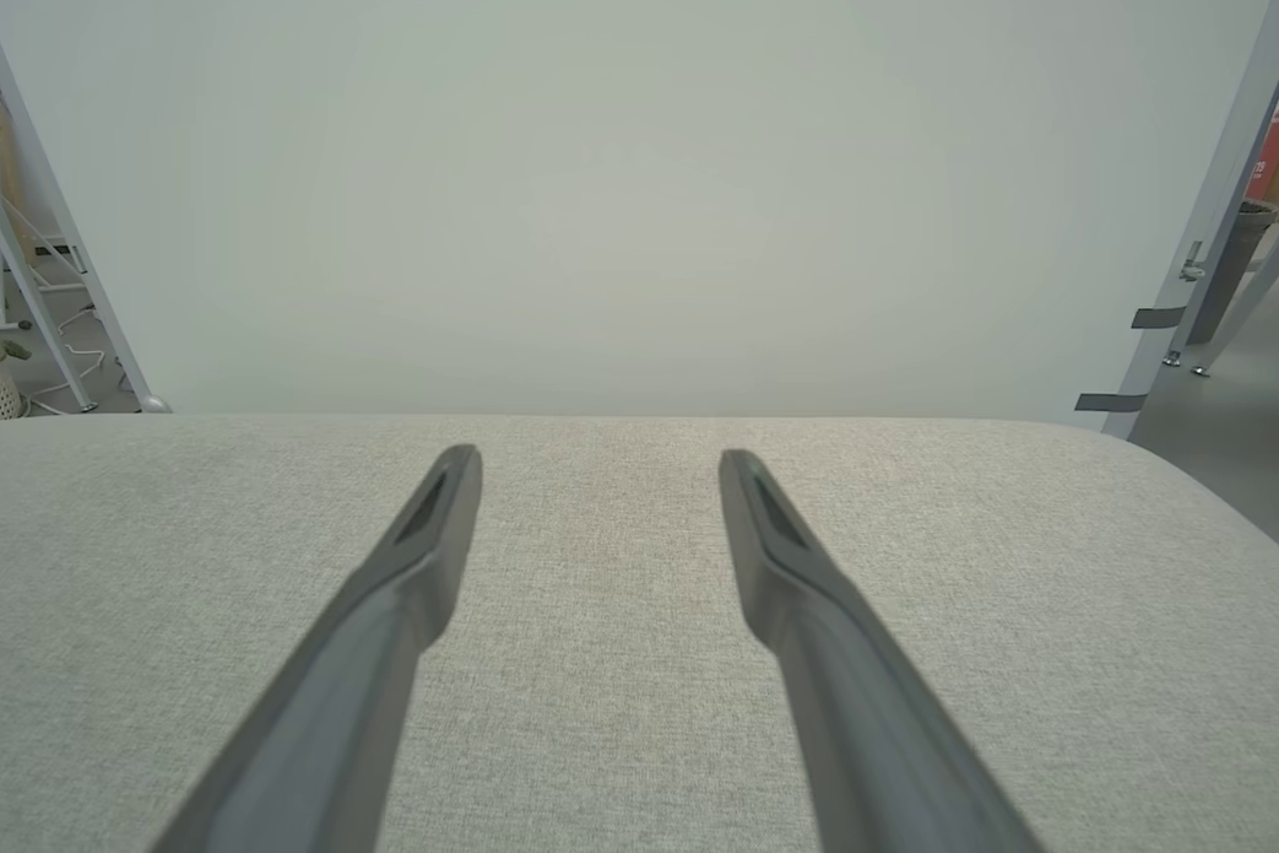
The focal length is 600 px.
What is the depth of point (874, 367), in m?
0.613
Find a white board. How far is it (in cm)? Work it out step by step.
Location: (670, 192)
Edge pixels: (65, 198), (1193, 198)
Size in pixels = 1193 − 65 = 1128 px
True size ≈ 114.4 cm
Depth = focal length × true size ÷ size in pixels = 600 × 114.4 ÷ 1128 = 60.9 cm
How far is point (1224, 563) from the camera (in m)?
0.308
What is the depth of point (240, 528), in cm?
35.7
